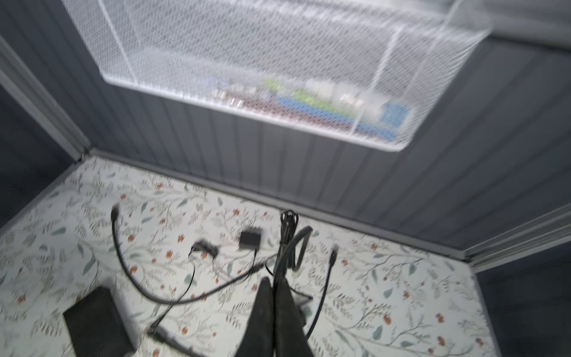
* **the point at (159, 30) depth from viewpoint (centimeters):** 21.6
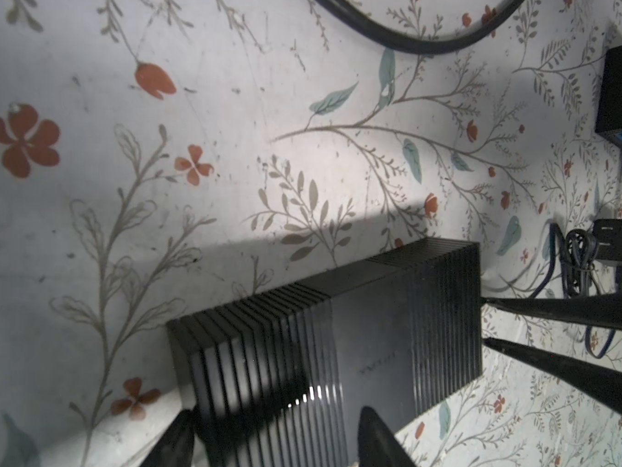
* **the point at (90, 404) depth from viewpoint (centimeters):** 8.7
